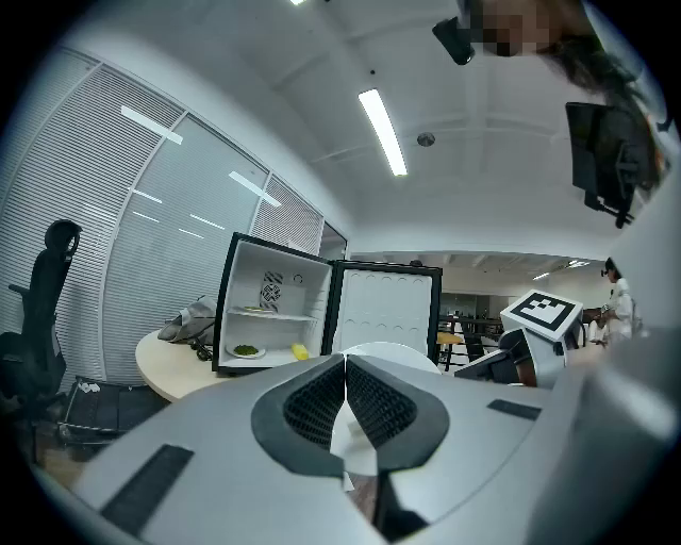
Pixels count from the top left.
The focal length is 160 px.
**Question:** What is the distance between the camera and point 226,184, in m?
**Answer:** Approximately 1.23 meters

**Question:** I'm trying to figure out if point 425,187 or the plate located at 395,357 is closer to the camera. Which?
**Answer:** The plate located at 395,357

